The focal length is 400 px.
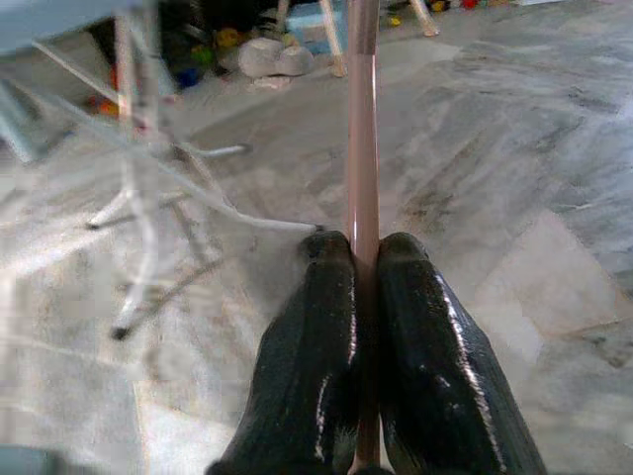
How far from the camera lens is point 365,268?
0.263 ft

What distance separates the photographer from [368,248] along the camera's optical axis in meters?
0.083

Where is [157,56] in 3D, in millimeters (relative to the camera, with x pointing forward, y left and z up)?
(797, 313, 353)

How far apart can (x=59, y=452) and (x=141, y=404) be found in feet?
0.611

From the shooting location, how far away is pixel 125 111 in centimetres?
103.1

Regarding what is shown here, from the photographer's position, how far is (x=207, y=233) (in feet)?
3.957

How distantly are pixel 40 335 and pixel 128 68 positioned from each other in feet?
2.406

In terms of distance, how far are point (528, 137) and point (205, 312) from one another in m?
1.093

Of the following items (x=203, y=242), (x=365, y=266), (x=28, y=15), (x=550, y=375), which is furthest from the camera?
(x=203, y=242)

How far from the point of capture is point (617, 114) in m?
1.257

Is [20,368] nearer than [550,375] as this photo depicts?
No

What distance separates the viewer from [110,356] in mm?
990

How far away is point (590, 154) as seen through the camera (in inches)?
45.43

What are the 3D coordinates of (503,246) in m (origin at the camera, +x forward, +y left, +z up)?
(0.989, -0.462, -0.029)

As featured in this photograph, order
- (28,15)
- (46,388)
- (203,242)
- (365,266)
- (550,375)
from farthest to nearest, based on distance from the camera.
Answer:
1. (203,242)
2. (46,388)
3. (550,375)
4. (28,15)
5. (365,266)

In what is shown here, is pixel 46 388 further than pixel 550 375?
Yes

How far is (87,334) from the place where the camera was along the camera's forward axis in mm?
1044

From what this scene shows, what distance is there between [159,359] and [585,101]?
150.7 centimetres

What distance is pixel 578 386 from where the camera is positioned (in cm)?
76.9

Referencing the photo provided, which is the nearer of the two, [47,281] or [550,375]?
[550,375]

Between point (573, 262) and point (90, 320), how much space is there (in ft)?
3.985

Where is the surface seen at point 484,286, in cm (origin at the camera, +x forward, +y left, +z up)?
(92.8, -38.8, -11.8)

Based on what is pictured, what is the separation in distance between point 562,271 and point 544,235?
0.111m
